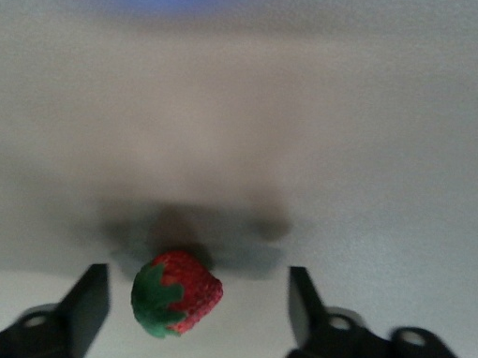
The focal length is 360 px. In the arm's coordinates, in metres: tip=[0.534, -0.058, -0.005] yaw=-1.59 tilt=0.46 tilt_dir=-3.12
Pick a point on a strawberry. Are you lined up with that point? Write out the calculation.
Strawberry: pixel (176, 290)
Going straight down, the gripper lands at: (201, 278)
Error right in the picture ≈ -0.008 m
Error up in the picture ≈ 0.022 m (measured parallel to the ground, though from here the point appears below the landing spot)
Picture right, in the arm's axes = (cos(yaw), sin(yaw)) = (cos(-1.59), sin(-1.59)) = (-0.019, -1.000)
Picture up, in the arm's axes = (-sin(yaw), cos(yaw)) = (1.000, -0.019)
Move = error right * picture right + error up * picture up = -0.008 * (-0.019, -1.000) + 0.022 * (1.000, -0.019) = (0.022, 0.008) m
Goal = tip + move = (0.534, -0.058) + (0.022, 0.008) = (0.556, -0.050) m
Length of the move = sqrt(0.022^2 + 0.008^2) = 0.023 m
Lined up (within 0.02 m)? 0.023 >= 0.02, so no
